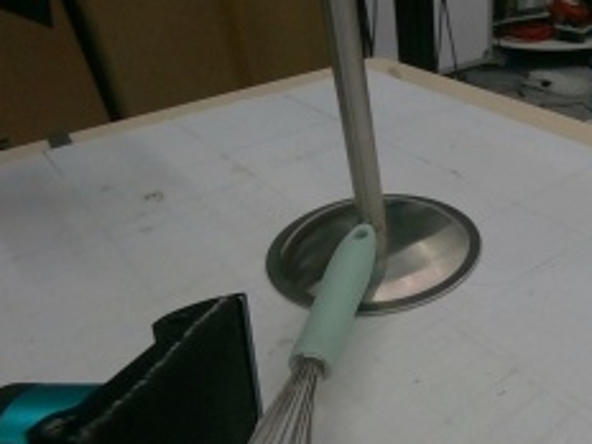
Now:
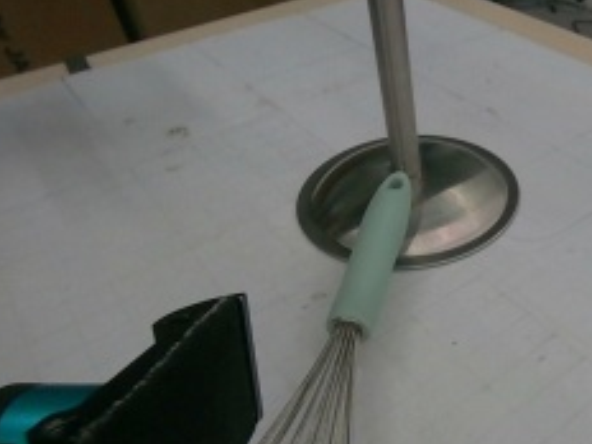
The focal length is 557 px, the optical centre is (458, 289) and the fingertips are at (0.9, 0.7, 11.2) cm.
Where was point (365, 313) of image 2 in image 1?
[327, 350]
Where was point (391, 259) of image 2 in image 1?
[355, 301]
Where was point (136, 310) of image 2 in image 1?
[102, 358]
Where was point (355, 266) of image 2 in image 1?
[319, 307]
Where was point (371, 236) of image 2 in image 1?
[335, 280]
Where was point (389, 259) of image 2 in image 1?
[352, 301]
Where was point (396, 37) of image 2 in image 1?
[359, 99]
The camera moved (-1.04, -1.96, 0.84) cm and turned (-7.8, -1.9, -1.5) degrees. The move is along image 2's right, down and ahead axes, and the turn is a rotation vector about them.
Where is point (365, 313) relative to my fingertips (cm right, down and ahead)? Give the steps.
In image 1: (327, 350)
Lens distortion: small
With the camera's turn undone = (327, 350) rotated by (7.8, 1.9, 1.5) degrees = (346, 271)
Parallax in y = 271 - 313 = -42 px
Pixels from centre = 271 - 289 = -18 px
Depth = (focal length * move down - pixels from centre * move ahead) / parallax = (557 * (-1.96) - (-18) * 0.84) / (-42) = (-1091.72 - (-15.12)) / (-42) = -1076.6 / (-42) = 25.6 cm
Right of the camera = (x - centre x) * depth / focal length = (365 - 458) * 25.6 / 557 = -4.3 cm
Down from the camera = (y - centre y) * depth / focal length = (313 - 289) * 25.6 / 557 = 1.1 cm
Offset = (right, down, depth) - fingertips = (-4.3, 1.1, 25.6) - (0.9, 0.7, 11.2) = (-5.2, 0.4, 14.4) cm
Between the fingers? no
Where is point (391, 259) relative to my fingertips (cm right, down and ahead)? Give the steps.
In image 1: (355, 301)
Lens distortion: small
With the camera's turn undone = (355, 301) rotated by (7.8, 1.9, 1.5) degrees = (374, 223)
Parallax in y = 223 - 259 = -36 px
Pixels from centre = 223 - 289 = -66 px
Depth = (focal length * move down - pixels from centre * move ahead) / parallax = (557 * (-1.96) - (-66) * 0.84) / (-36) = (-1091.72 - (-55.44)) / (-36) = -1036.28 / (-36) = 28.8 cm
Right of the camera = (x - centre x) * depth / focal length = (391 - 458) * 28.8 / 557 = -3.5 cm
Down from the camera = (y - centre y) * depth / focal length = (259 - 289) * 28.8 / 557 = -1.6 cm
Offset = (right, down, depth) - fingertips = (-3.5, -1.6, 28.8) - (0.9, 0.7, 11.2) = (-4.4, -2.3, 17.6) cm
Between the fingers? no
